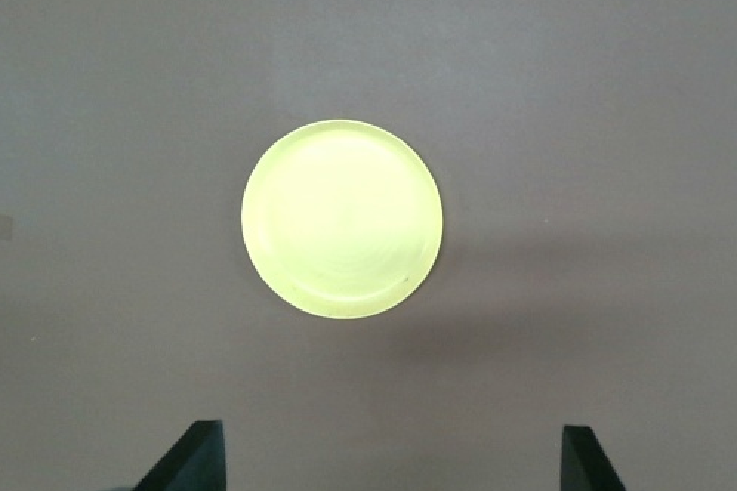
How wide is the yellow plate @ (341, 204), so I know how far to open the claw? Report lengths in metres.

0.186

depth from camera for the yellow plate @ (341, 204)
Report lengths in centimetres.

53.7

